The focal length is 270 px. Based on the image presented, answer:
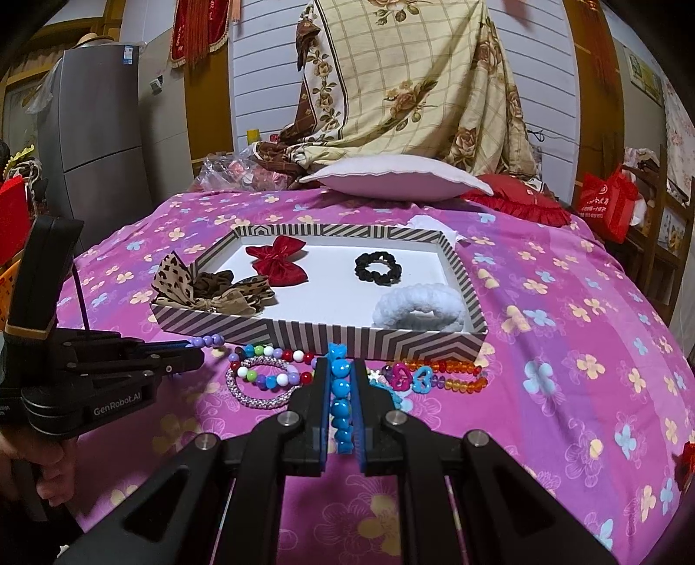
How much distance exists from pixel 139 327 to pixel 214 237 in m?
0.270

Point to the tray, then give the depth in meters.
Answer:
(348, 334), 0.205 meters

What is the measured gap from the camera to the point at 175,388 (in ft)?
0.636

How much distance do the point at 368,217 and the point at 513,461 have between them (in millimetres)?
526

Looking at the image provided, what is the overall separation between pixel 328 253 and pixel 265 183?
642 mm

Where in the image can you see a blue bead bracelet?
(340, 404)

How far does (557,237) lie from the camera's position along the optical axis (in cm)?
41.3

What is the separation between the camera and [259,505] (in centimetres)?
4.3

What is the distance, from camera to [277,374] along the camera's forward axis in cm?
21.2

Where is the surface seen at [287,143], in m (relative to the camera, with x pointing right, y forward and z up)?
(-0.209, 1.007, 0.670)

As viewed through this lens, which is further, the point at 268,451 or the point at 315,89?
the point at 315,89

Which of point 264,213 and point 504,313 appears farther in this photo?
point 264,213

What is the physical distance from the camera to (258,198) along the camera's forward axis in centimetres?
72.1

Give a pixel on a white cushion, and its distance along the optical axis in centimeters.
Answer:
(399, 180), 52.9 centimeters

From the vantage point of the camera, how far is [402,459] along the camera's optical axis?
0.062 m

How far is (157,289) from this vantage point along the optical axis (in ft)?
0.791

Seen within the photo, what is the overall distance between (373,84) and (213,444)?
1.172 m

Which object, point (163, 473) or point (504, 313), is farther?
point (504, 313)

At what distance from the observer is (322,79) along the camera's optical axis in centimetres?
82.3

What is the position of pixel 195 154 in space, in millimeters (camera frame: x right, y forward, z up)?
(-827, 1250, 846)
